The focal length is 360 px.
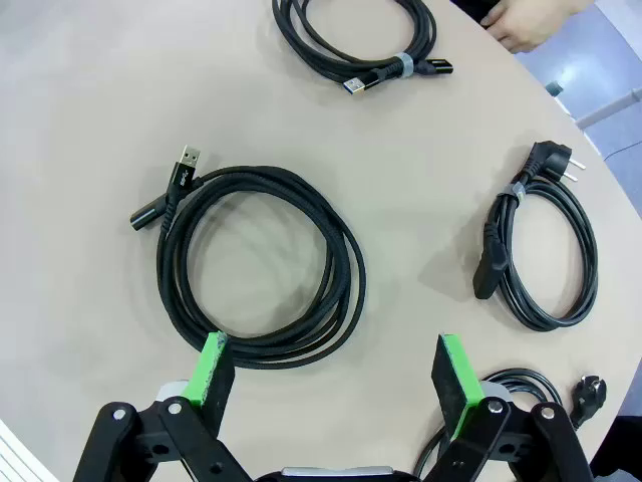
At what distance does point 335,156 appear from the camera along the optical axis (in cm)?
26.7

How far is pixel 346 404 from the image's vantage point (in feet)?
0.813

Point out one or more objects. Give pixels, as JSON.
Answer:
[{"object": "power cord coil", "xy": [546, 250]}]

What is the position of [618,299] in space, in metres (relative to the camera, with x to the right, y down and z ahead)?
(0.338, 0.057, 0.310)

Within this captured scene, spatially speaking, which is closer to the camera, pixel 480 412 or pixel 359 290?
pixel 480 412

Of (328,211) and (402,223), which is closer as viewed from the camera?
(328,211)

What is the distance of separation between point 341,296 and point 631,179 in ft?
6.944

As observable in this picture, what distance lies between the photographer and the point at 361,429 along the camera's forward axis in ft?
0.811

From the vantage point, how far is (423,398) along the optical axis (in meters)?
0.258

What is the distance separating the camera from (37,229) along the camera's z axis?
0.722 feet

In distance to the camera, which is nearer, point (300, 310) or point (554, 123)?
point (300, 310)

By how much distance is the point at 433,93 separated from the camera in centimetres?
29.0

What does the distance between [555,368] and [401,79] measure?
303 millimetres

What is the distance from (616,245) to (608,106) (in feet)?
4.075

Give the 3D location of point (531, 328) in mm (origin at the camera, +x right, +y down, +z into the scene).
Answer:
(185, 70, 278)

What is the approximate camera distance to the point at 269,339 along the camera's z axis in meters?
0.230

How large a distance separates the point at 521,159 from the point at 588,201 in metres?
0.105

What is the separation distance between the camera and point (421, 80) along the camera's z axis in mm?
290
